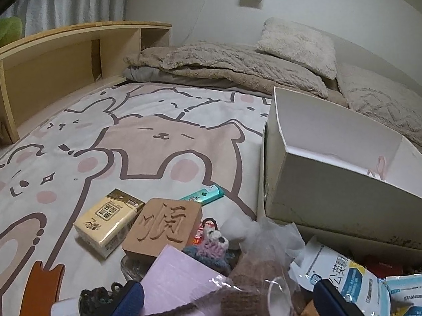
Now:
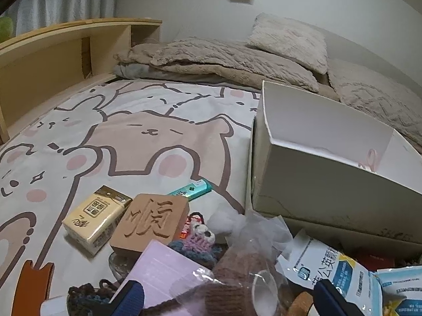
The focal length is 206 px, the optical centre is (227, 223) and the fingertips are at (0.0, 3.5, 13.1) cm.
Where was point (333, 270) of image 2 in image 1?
[344, 277]
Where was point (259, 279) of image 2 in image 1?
[275, 286]
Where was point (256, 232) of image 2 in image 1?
[270, 240]
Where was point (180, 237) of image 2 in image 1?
[194, 242]
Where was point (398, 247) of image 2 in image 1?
[407, 254]
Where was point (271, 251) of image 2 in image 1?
[285, 258]
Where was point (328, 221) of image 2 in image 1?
[339, 228]
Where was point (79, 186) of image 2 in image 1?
[90, 189]
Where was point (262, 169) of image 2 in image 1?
[276, 177]
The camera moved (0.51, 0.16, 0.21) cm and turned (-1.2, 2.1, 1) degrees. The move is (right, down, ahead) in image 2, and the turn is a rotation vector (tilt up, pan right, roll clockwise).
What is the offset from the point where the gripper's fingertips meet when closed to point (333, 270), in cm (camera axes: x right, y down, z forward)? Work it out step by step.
In image 1: (344, 277)
Lens distortion: too large to triangulate
Depth: about 14.3 cm
Right of the camera: about 8.3 cm
Down from the camera: about 3.7 cm
From the fingertips = (right, down, depth) - fingertips = (8.3, 3.7, 14.3) - (0.0, 3.5, 13.1) = (8.3, 0.2, 1.2) cm
Between the fingers? no
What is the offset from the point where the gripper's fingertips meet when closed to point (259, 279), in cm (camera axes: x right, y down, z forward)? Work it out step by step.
In image 1: (275, 286)
Lens distortion: small
With the camera's turn undone = (275, 286) rotated by (1.2, -2.1, -1) degrees = (268, 280)
Parallax in x = 268 - 259 = 9 px, too small to triangulate
Depth: about 10.5 cm
Right of the camera: about 1.7 cm
Down from the camera: about 3.0 cm
From the fingertips = (right, down, depth) - fingertips = (1.7, 3.0, 10.5) - (0.0, 3.5, 13.1) = (1.7, -0.5, -2.6) cm
Between the fingers? maybe
